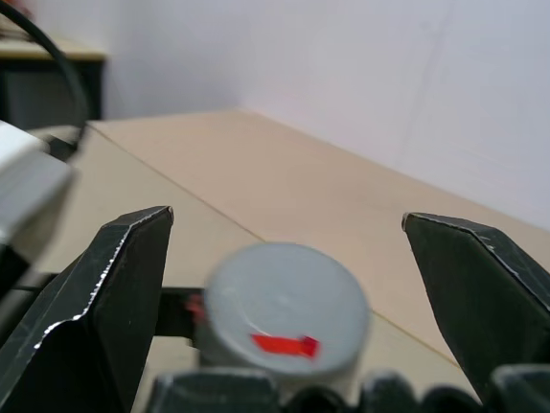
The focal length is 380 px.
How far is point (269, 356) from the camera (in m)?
0.116
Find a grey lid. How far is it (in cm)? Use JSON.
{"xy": [286, 290], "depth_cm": 14.0}
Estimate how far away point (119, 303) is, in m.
0.065
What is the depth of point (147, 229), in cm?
8.2
